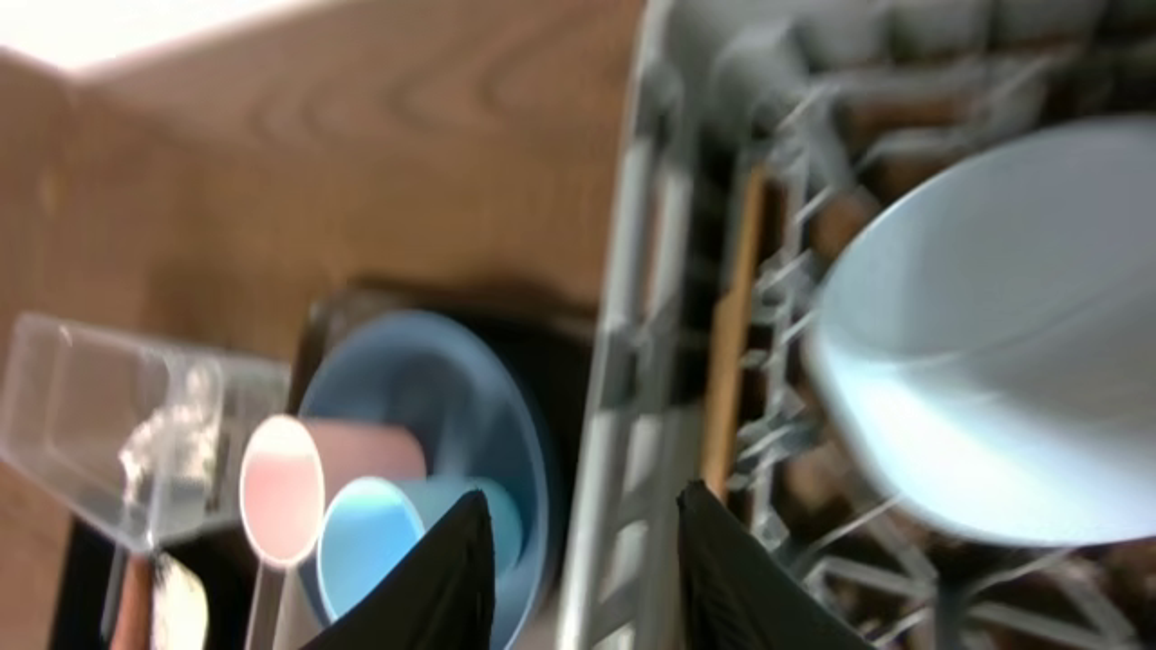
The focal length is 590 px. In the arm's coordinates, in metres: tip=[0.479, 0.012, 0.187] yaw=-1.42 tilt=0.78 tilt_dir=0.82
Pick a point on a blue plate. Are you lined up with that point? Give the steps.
Blue plate: pixel (416, 376)
Spot straight below the gripper: (804, 462)
Gap right in the image ≈ -0.232 m
Gap up in the image ≈ 0.044 m
Image right, in the arm's axes = (cos(yaw), sin(yaw)) = (cos(-1.42), sin(-1.42)) = (0.150, -0.989)
Image up, in the arm's axes = (-sin(yaw), cos(yaw)) = (0.989, 0.150)
Move = gap right × image right + gap up × image up = -0.232 × (0.150, -0.989) + 0.044 × (0.989, 0.150) = (0.009, 0.236) m
Target = tip + move = (0.479, 0.012) + (0.009, 0.236) = (0.488, 0.248) m
Distance to move = √(0.009² + 0.236²) = 0.236 m
Lined up (within 0.02 m)? 0.236 ≥ 0.02, so no
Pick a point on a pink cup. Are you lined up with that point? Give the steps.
Pink cup: pixel (307, 454)
Spot straight below the gripper: (804, 462)
Gap right in the image ≈ -0.246 m
Gap up in the image ≈ -0.002 m
Image right, in the arm's axes = (cos(yaw), sin(yaw)) = (cos(-1.42), sin(-1.42)) = (0.150, -0.989)
Image up, in the arm's axes = (-sin(yaw), cos(yaw)) = (0.989, 0.150)
Move = gap right × image right + gap up × image up = -0.246 × (0.150, -0.989) + (-0.002) × (0.989, 0.150) = (-0.039, 0.243) m
Target = tip + move = (0.479, 0.012) + (-0.039, 0.243) = (0.440, 0.255) m
Distance to move = √((-0.039)² + 0.243²) = 0.246 m
Lined up (within 0.02 m)? 0.246 ≥ 0.02, so no
